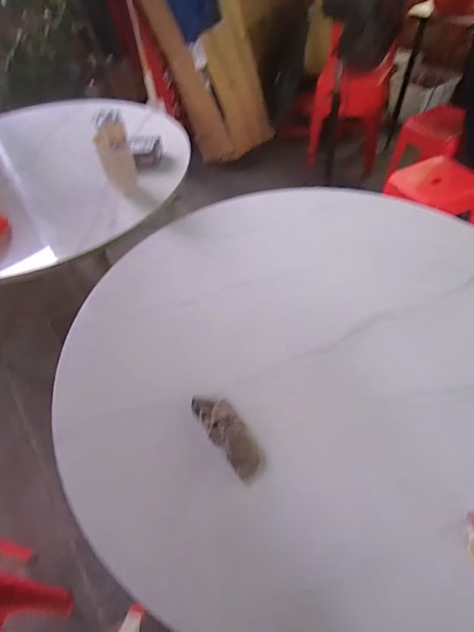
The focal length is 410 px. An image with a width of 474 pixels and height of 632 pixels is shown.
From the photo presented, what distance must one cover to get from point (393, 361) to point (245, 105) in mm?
2107

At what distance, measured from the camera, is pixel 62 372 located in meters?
0.874

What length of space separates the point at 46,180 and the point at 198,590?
1883 mm

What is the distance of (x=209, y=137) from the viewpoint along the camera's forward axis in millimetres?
2541

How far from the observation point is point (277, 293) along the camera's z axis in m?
1.001

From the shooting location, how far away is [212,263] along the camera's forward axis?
105.3 centimetres

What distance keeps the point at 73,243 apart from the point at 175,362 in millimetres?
1444

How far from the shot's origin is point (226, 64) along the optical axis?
7.727 ft

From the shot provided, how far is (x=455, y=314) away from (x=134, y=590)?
2.672ft

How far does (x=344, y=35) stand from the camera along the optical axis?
1720 millimetres

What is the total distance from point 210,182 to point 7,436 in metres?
1.885

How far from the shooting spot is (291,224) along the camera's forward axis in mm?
1046

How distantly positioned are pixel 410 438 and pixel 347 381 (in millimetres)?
162

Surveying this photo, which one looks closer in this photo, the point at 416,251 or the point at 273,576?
the point at 273,576

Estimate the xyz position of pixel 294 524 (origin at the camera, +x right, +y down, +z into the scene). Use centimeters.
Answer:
(9.8, 35.2, 68.9)

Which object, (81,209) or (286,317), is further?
(81,209)

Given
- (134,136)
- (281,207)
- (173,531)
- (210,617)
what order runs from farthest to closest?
(134,136) → (281,207) → (173,531) → (210,617)

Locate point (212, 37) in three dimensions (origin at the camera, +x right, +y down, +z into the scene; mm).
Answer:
(-139, -1543, 2273)

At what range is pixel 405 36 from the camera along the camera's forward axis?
227.3 centimetres

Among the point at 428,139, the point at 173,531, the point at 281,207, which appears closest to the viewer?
the point at 173,531

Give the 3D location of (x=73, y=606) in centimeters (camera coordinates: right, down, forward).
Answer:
(-47.8, 84.7, 117.6)

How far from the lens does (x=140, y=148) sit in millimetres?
1417

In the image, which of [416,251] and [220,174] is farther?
[220,174]
